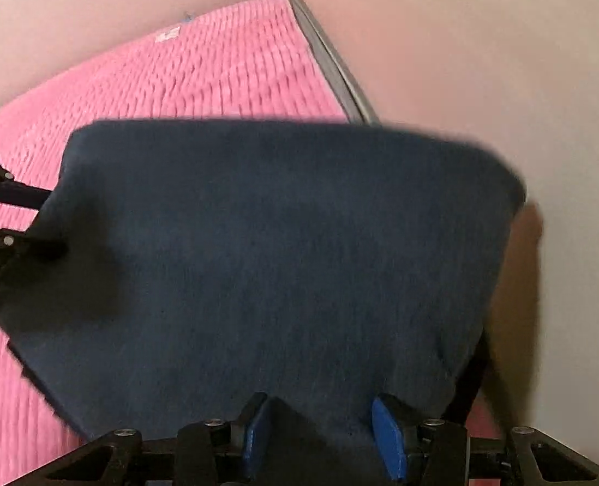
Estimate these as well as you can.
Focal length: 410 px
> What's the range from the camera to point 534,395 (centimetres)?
It's roughly 22.2 centimetres from the lens.
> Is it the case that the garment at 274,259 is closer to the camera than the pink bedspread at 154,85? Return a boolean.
True
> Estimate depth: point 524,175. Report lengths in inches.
The depth is 8.3 inches.
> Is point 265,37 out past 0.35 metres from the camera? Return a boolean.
True
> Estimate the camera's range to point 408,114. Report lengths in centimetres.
Approximately 39.5 centimetres.
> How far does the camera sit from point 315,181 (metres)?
Its depth is about 0.193 metres.
